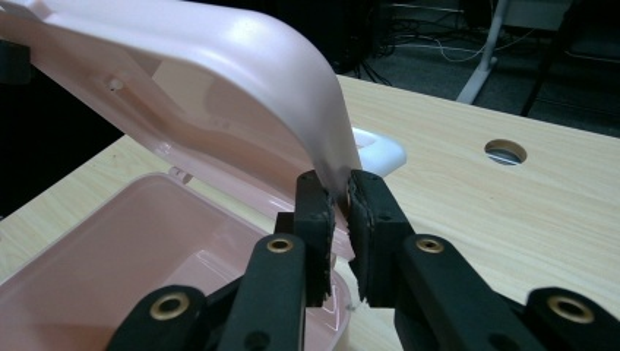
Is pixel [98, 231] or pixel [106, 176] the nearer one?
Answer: Pixel [98, 231].
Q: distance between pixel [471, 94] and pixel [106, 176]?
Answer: Around 60.4 inches.
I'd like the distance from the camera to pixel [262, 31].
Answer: Around 3.0 inches.
